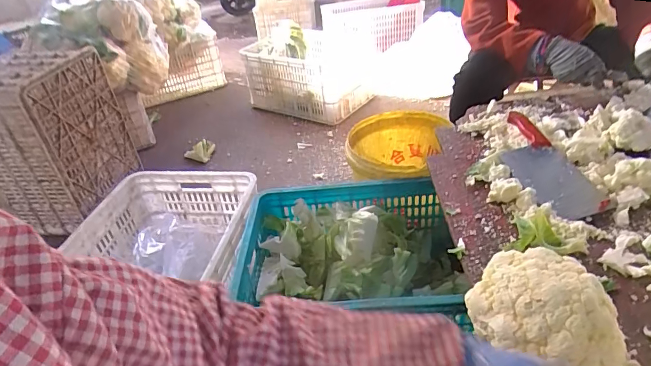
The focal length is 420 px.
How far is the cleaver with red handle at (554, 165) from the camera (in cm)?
74.5
